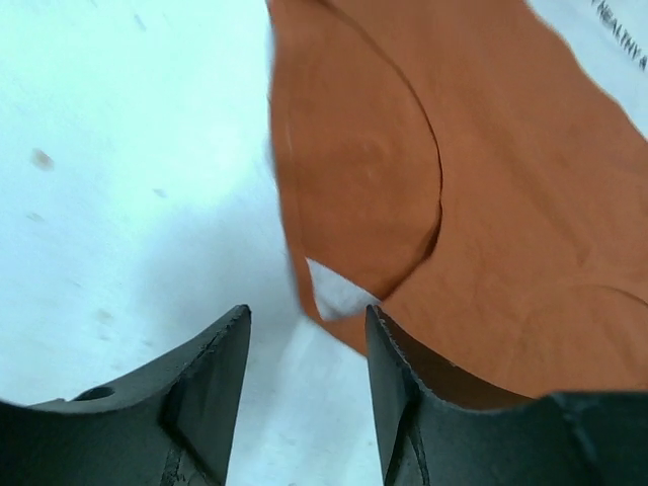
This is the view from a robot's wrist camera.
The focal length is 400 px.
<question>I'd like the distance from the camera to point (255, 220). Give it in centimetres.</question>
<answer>18.3 cm</answer>
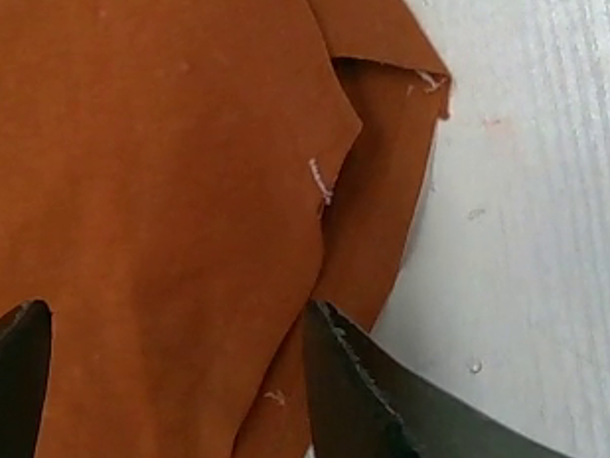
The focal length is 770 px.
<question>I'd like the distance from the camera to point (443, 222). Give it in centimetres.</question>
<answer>17.0 cm</answer>
